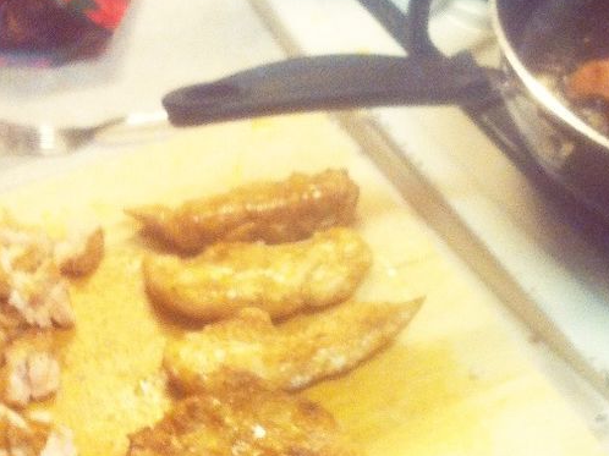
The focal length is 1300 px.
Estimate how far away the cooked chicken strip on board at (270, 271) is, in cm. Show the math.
Endpoints: (147, 295), (371, 261)
Physical span ~ 11.4 cm
Apparent span = sqrt((371 - 147)**2 + (295 - 261)**2) = 227 px
Depth = focal length * physical span / apparent span = 1300 * 11.4 / 227 = 65.3 cm
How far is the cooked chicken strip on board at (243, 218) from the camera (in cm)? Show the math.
Endpoints: (142, 237), (359, 192)
Physical span ~ 11.7 cm
Apparent span = sqrt((359 - 142)**2 + (237 - 192)**2) = 222 px
Depth = focal length * physical span / apparent span = 1300 * 11.7 / 222 = 68.5 cm
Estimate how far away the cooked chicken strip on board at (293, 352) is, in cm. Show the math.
Endpoints: (163, 362), (407, 328)
Physical span ~ 11.8 cm
Apparent span = sqrt((407 - 163)**2 + (362 - 328)**2) = 246 px
Depth = focal length * physical span / apparent span = 1300 * 11.8 / 246 = 62.4 cm
